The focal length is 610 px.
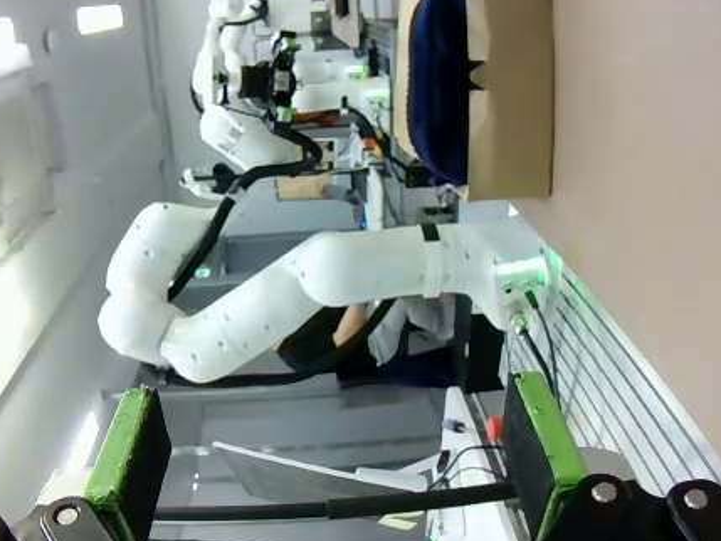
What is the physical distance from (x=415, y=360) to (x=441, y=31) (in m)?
2.828

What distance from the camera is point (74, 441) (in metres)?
3.049

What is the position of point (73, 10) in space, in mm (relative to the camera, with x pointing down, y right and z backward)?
(-1567, -1710, -3162)

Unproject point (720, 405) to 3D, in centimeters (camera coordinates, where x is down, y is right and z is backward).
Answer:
(8.4, 22.1, -32.4)

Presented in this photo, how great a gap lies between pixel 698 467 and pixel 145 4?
501.1cm

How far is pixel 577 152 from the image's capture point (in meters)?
0.514

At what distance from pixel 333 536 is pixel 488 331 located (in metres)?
2.007

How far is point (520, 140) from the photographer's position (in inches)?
21.94

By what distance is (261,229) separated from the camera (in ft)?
14.742

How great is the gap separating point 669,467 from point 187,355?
2.276ft

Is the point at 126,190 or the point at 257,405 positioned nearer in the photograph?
the point at 126,190

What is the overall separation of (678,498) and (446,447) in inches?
46.52

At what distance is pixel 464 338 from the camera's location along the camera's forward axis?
8.599 ft

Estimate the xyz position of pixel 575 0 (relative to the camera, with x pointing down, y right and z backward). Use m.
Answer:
(-0.226, 0.189, -0.466)

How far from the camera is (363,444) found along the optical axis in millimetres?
4419

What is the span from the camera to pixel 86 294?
334.0cm

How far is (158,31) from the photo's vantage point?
15.072 feet

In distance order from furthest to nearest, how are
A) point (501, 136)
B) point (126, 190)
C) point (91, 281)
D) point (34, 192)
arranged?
point (126, 190)
point (91, 281)
point (34, 192)
point (501, 136)

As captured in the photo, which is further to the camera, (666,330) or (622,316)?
(622,316)

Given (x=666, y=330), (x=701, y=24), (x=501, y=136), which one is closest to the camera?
(x=701, y=24)

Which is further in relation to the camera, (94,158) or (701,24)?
(94,158)

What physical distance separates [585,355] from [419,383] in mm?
2539

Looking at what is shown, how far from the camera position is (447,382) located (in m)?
3.252
